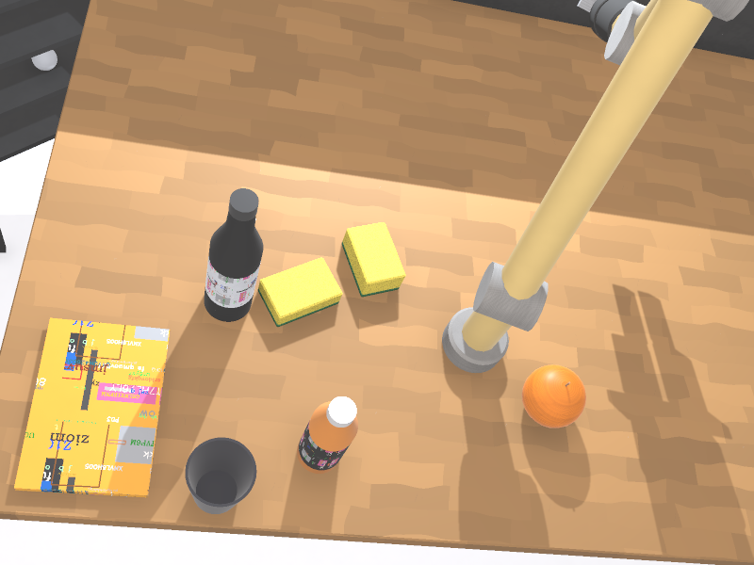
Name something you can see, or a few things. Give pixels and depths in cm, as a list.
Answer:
- sponge [300,292]: 105.3 cm

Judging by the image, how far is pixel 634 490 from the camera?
1062 mm

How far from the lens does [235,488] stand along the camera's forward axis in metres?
0.94

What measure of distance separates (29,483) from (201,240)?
0.36 m

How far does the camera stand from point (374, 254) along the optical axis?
43.01 inches

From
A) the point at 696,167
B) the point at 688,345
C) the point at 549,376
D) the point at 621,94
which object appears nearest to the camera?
the point at 621,94

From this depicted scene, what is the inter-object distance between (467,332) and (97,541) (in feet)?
3.37

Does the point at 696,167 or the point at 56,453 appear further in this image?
the point at 696,167

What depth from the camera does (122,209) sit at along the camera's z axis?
42.66 inches

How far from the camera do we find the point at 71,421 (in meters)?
0.93

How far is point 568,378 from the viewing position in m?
1.03

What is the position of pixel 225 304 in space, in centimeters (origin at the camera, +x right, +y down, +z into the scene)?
(-18.3, 2.7, 100.1)

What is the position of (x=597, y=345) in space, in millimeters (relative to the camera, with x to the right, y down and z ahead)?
(306, 87, 1154)

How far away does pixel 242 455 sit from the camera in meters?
0.90

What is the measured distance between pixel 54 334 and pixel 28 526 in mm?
866

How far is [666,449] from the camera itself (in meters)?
1.10

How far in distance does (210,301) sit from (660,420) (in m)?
0.62

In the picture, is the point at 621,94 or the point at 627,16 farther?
the point at 627,16
